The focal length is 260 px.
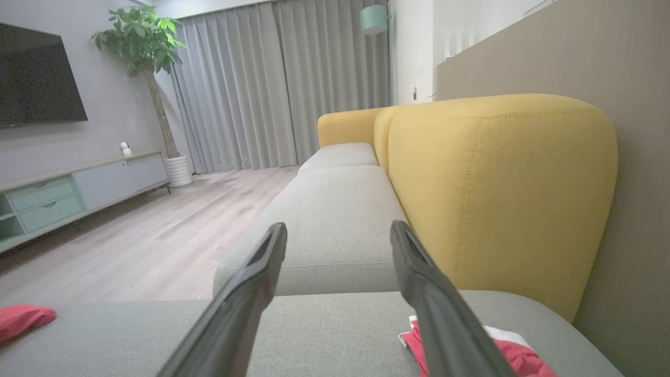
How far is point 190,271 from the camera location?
132.6 cm

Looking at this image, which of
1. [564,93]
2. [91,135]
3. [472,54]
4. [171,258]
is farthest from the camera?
[91,135]

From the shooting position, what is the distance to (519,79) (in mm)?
777

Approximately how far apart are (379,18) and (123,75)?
2.969m

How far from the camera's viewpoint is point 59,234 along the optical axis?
206.6 centimetres

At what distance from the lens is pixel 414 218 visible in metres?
0.814

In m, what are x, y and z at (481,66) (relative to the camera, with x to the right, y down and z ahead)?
(0.593, -0.575, 1.024)

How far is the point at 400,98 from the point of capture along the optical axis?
286.1 cm

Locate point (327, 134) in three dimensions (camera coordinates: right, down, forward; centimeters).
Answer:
(-8.9, -84.4, 291.4)

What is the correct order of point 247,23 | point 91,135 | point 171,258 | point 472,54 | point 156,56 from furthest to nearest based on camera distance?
point 247,23 > point 156,56 > point 91,135 > point 171,258 > point 472,54

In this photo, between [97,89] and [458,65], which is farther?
[97,89]

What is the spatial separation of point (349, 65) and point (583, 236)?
3589mm

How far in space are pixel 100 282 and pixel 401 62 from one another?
2.950 metres

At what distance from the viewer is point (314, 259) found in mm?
660

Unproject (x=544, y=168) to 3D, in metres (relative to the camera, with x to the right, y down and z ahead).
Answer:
(0.371, -0.072, 0.448)

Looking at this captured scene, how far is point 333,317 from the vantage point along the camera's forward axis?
16.57 inches

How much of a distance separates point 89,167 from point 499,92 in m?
2.856

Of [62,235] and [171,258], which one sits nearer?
[171,258]

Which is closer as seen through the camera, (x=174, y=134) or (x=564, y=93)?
(x=564, y=93)

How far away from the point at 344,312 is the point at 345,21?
3847 mm

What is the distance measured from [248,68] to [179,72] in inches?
40.15

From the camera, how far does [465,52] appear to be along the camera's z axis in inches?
45.72

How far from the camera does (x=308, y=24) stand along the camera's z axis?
3.304m
